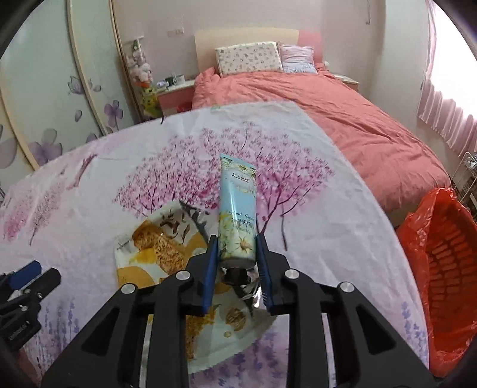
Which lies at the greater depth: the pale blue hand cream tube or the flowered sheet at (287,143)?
the flowered sheet
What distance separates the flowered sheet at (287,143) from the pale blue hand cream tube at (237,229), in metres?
0.172 metres
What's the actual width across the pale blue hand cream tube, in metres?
0.024 metres
